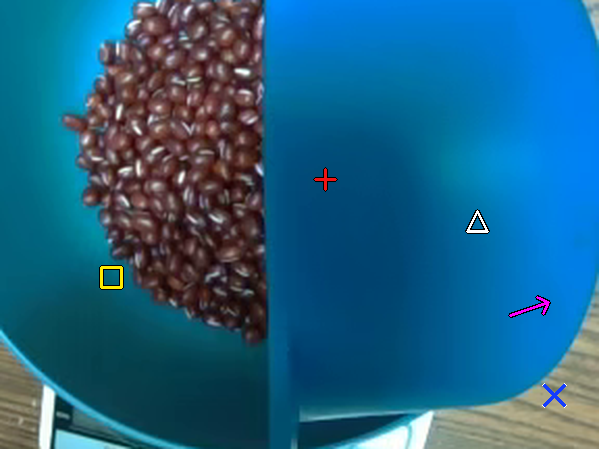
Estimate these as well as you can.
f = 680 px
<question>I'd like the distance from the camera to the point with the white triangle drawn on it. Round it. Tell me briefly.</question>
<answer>4 inches.</answer>
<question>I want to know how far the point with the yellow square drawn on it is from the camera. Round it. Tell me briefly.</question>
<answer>9 inches, roughly.</answer>
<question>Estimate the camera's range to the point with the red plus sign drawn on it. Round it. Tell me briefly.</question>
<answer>Around 3 inches.</answer>
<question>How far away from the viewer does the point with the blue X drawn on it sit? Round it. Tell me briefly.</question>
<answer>10 inches, roughly.</answer>
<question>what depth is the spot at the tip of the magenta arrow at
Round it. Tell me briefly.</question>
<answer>Looks like 4 inches.</answer>
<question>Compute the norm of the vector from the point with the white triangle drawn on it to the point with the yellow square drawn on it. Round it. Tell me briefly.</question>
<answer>It comes to 6 inches.</answer>
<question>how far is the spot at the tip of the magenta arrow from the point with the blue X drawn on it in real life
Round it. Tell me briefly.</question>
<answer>~8 inches</answer>
